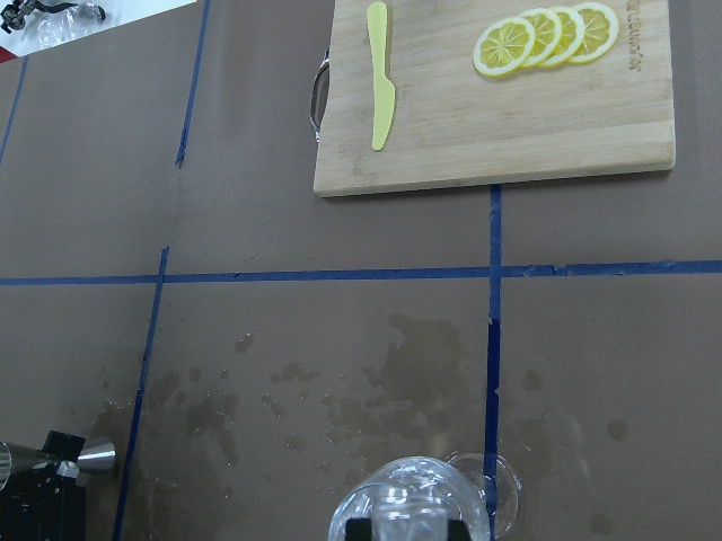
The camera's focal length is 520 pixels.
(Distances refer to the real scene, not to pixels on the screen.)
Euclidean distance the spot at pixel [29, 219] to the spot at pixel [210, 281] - 37.7 cm
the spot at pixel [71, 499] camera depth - 52.6 cm
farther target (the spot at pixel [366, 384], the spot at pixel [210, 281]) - the spot at pixel [210, 281]
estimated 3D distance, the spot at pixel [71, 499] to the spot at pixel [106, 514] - 6.7 cm
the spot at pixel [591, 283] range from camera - 42.7 cm
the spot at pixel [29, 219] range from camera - 77.5 cm
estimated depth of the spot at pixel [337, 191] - 53.6 cm
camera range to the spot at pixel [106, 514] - 57.9 cm
